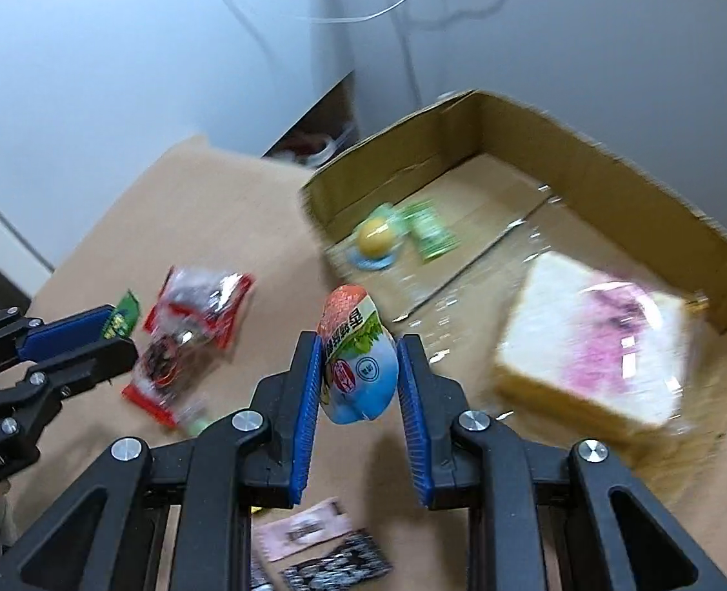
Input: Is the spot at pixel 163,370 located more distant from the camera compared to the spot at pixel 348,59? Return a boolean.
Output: False
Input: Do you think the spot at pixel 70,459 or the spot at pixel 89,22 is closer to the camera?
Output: spot at pixel 70,459
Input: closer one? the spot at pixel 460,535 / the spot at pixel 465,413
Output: spot at pixel 465,413
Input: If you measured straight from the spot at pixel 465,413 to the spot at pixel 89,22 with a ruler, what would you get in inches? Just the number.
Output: 18.4
